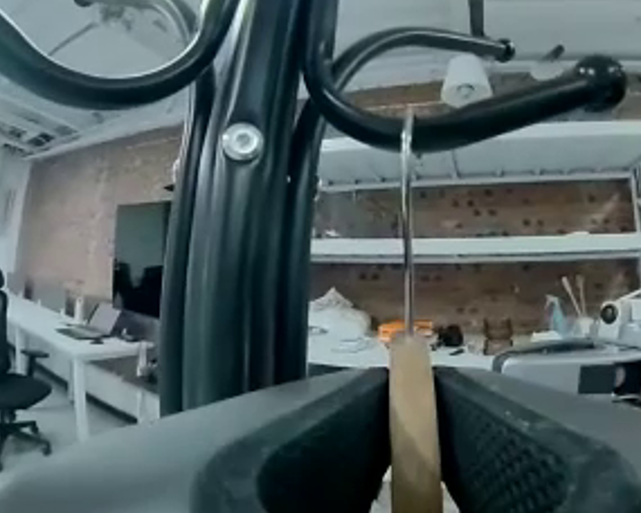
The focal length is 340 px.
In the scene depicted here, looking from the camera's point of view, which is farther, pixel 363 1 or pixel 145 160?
pixel 145 160

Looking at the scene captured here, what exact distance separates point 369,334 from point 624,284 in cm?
131.7

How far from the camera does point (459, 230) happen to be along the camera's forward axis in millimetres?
1725

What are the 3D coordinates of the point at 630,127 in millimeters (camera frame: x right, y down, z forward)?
(1137, -462, 867)

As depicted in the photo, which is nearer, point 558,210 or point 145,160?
point 558,210

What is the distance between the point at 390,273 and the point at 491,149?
88.9 cm

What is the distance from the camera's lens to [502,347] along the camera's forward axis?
42.33 inches

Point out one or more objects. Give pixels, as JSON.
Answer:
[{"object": "thin metal hook", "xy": [405, 223]}]

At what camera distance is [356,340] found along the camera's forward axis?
1.445 metres

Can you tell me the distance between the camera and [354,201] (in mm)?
2011

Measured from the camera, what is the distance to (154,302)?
210.3cm

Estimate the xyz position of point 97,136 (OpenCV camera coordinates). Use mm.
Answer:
(-2441, -1197, 3347)

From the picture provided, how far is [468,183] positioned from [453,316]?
738 millimetres

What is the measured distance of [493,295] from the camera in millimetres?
1616

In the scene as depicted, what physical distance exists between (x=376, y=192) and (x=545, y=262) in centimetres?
102.8

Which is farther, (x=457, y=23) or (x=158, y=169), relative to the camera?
(x=158, y=169)

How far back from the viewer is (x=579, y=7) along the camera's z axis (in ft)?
3.365

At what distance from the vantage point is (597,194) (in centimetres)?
138.7
